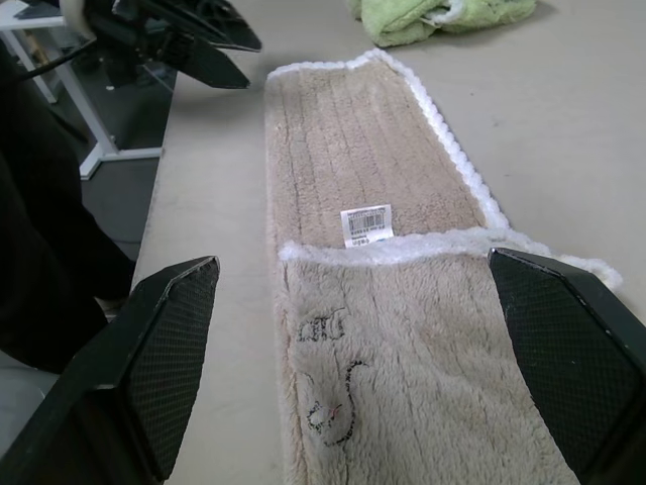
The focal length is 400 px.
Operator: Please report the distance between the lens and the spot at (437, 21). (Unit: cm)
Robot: 32.4 centimetres.
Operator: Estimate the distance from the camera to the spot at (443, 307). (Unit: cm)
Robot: 16.1 centimetres.
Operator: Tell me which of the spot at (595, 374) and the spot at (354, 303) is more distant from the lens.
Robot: The spot at (354, 303).
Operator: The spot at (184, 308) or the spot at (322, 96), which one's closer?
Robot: The spot at (184, 308).
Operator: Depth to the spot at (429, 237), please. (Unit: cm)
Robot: 18.6 centimetres.
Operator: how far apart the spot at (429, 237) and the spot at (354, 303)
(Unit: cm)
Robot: 4.9 centimetres.
